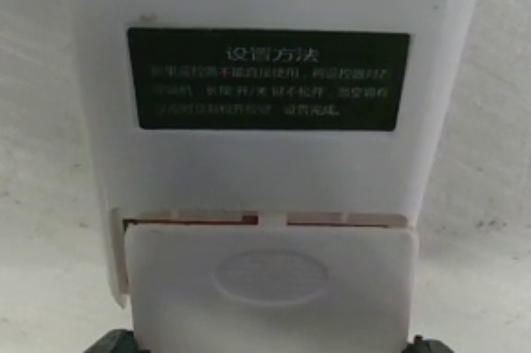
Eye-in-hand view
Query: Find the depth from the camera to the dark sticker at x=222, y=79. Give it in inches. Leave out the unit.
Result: 4.3
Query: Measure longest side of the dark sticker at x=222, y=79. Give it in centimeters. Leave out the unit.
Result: 3.7
